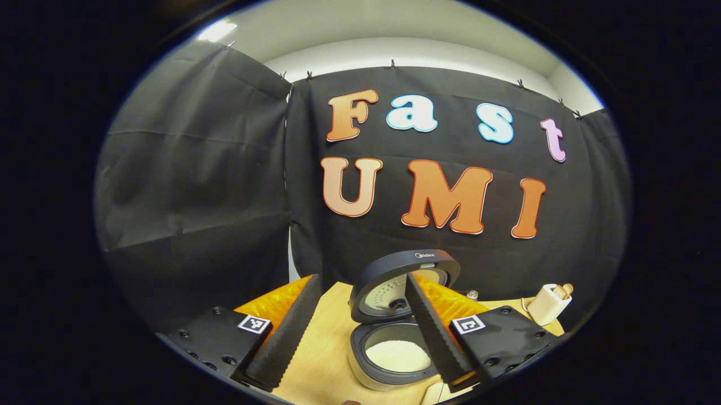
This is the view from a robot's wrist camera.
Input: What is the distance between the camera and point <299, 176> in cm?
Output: I'd say 98.7 centimeters.
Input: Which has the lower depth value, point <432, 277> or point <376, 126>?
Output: Point <432, 277> sits closer.
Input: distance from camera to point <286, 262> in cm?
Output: Approximately 99.3 centimeters.
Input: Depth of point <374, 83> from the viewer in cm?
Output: 78.6 centimeters or so.
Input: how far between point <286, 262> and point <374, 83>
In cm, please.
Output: 130.5 centimeters
